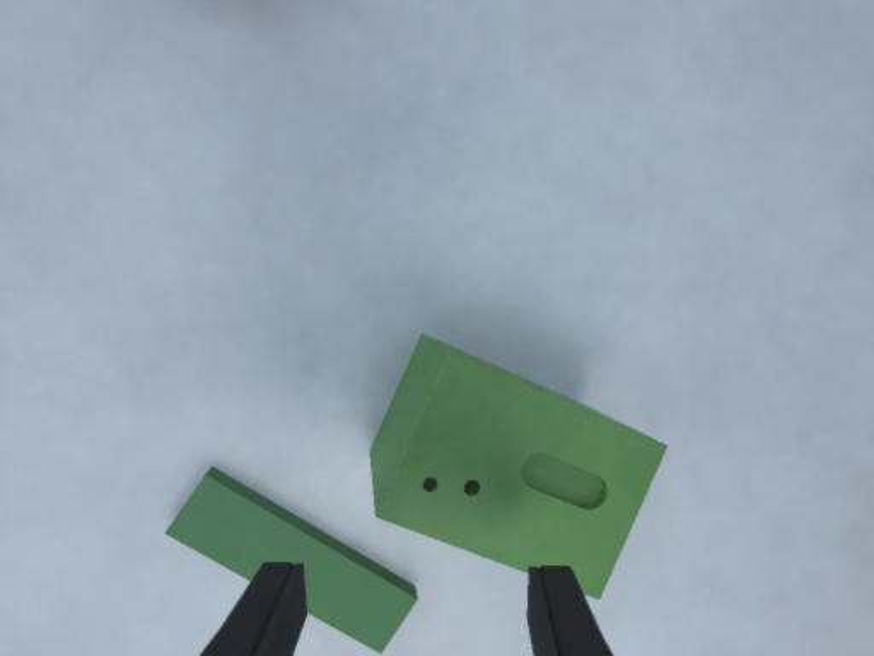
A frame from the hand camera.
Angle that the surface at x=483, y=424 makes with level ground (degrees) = 0
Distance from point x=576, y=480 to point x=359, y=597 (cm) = 11.8
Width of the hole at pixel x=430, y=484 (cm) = 0.5
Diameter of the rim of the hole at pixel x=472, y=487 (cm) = 0.6
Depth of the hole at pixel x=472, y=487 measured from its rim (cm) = 0.7
